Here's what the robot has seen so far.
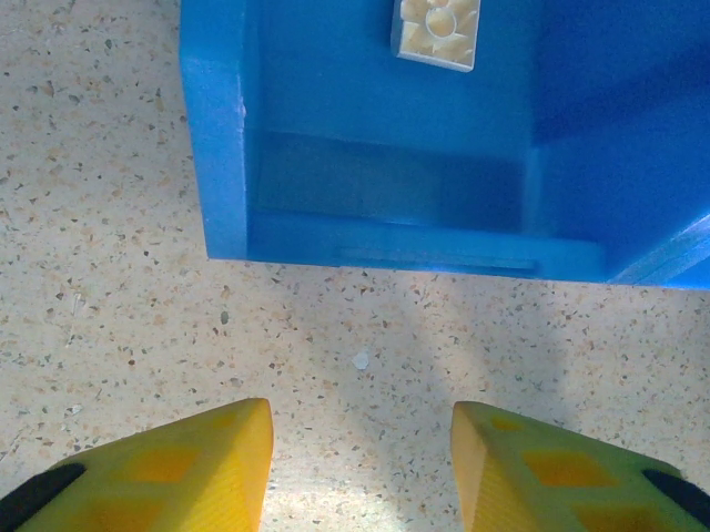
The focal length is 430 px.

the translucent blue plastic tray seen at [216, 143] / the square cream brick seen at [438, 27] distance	4.9 inches
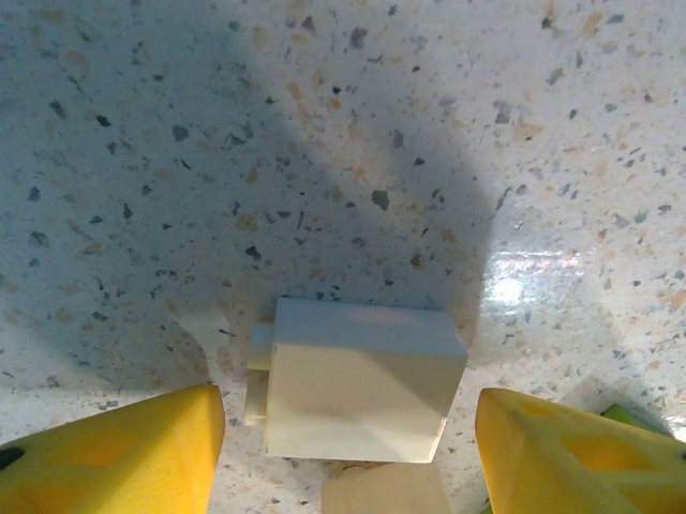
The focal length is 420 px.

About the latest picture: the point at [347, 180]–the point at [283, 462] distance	3.1 inches
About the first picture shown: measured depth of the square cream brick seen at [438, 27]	6.8 inches
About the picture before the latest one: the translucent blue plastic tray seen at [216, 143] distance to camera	3.6 inches
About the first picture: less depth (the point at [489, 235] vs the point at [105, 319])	the point at [489, 235]
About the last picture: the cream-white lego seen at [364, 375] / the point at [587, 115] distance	2.6 inches
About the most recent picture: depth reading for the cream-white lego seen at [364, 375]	3.2 inches
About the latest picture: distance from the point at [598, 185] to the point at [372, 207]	1.8 inches
